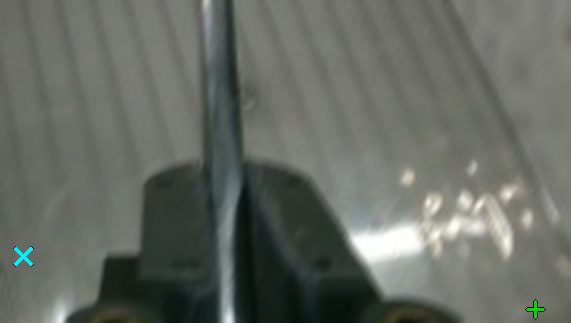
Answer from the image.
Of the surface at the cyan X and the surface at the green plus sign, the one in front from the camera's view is the surface at the cyan X.
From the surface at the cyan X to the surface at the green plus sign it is 13.5 cm.
